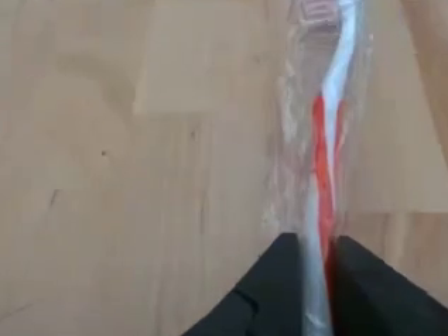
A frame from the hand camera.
Operator: So how far away from us is the wrapped pink toothbrush @ [322, 130] in this picture?
Robot: 11.3 cm
Operator: Say the depth of the point at [432, 161].
Robot: 11.4 cm
Operator: what's the real distance the point at [290, 149] to the wrapped pink toothbrush @ [322, 130]
Robot: 0.9 cm
Operator: How far off is the point at [290, 149] from whoever took this picture?
Robot: 11.6 cm
Operator: What's the range from the camera to the point at [314, 174]?
Robot: 10.7 cm
Operator: Q: distance between the point at [208, 232] and the point at [314, 174]?
Robot: 2.8 cm
Operator: How far does the point at [13, 198] sit from the point at [432, 161]?
Robot: 10.3 cm
